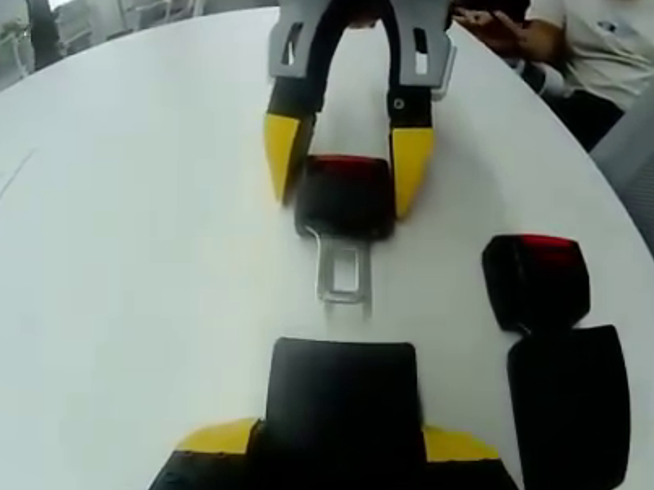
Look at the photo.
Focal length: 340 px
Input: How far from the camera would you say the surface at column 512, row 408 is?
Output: 12.0 cm
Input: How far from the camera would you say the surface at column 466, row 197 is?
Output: 20.0 cm
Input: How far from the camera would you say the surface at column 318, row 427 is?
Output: 9.1 cm
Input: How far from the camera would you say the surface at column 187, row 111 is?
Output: 27.0 cm
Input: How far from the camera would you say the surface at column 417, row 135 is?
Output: 16.3 cm
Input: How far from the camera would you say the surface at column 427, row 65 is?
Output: 15.4 cm
